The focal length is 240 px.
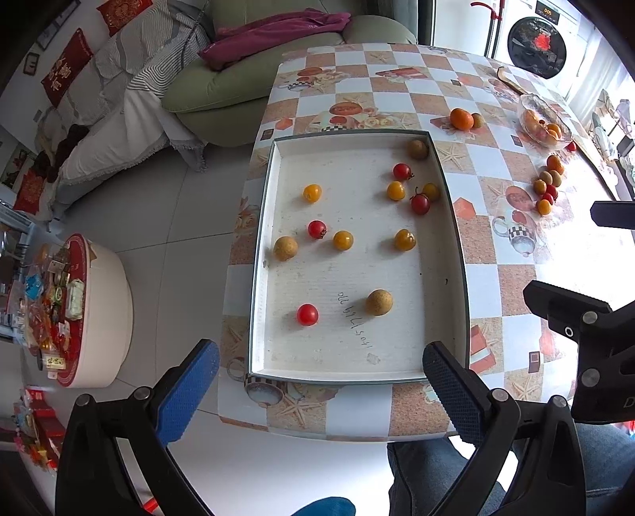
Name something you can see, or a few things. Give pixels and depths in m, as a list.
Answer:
- red tomato (307,314): 0.234 m
- brown fruit (378,302): 0.221 m
- white tray (453,222): 0.225 m

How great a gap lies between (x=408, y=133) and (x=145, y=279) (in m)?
1.25

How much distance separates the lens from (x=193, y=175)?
1.12 metres

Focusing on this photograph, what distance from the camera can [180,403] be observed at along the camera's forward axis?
6.8 centimetres

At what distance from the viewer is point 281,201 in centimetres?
29.8

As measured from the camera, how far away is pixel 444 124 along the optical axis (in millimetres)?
298

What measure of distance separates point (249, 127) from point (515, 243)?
0.97 meters

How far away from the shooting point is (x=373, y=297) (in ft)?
0.74

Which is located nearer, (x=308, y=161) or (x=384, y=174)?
(x=384, y=174)

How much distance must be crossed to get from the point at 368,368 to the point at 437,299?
10.0 cm

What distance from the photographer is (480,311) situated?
22.5 centimetres

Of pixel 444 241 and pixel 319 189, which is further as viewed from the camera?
pixel 319 189

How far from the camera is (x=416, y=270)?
9.65 inches

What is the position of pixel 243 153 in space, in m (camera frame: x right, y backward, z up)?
(-0.380, -1.089, 0.591)

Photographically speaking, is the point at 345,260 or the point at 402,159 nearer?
the point at 345,260

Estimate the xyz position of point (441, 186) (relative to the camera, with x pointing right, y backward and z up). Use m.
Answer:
(0.139, -0.245, 0.097)

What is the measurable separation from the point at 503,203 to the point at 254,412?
1.323 feet

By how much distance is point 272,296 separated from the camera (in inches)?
10.45
